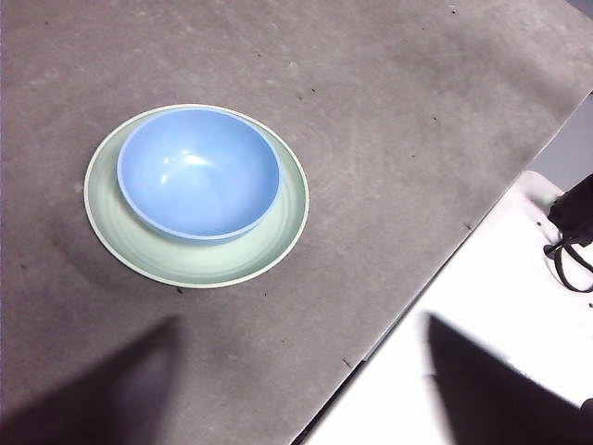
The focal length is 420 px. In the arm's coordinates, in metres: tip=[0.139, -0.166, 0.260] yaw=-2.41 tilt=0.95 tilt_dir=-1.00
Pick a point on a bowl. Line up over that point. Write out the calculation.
Bowl: at (198, 171)
Going straight down, the gripper lands at: (239, 433)
Error right in the image ≈ -0.059 m
Error up in the image ≈ 0.226 m
Image right, in the arm's axes = (cos(yaw), sin(yaw)) = (cos(-2.41), sin(-2.41)) = (-0.744, -0.668)
Image up, in the arm's axes = (-sin(yaw), cos(yaw)) = (0.668, -0.744)
Move = error right × image right + error up × image up = -0.059 × (-0.744, -0.668) + 0.226 × (0.668, -0.744) = (0.195, -0.129) m
New position = tip + move = (0.139, -0.166) + (0.195, -0.129) = (0.334, -0.295) m
Length of the move = √(0.195² + (-0.129)²) = 0.234 m
Lined up already (within 0.02 m)? 0.234 ≥ 0.02, so no
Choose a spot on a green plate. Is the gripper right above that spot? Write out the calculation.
Green plate: at (170, 261)
Going straight down, the gripper lands at: (239, 433)
Error right in the image ≈ -0.071 m
Error up in the image ≈ 0.129 m
Image right, in the arm's axes = (cos(yaw), sin(yaw)) = (cos(-2.41), sin(-2.41)) = (-0.744, -0.668)
Image up, in the arm's axes = (-sin(yaw), cos(yaw)) = (0.668, -0.744)
Move = error right × image right + error up × image up = -0.071 × (-0.744, -0.668) + 0.129 × (0.668, -0.744) = (0.139, -0.049) m
New position = tip + move = (0.139, -0.166) + (0.139, -0.049) = (0.278, -0.215) m
Length of the move = √(0.139² + (-0.049)²) = 0.147 m
Lined up (within 0.02 m)? 0.147 ≥ 0.02, so no
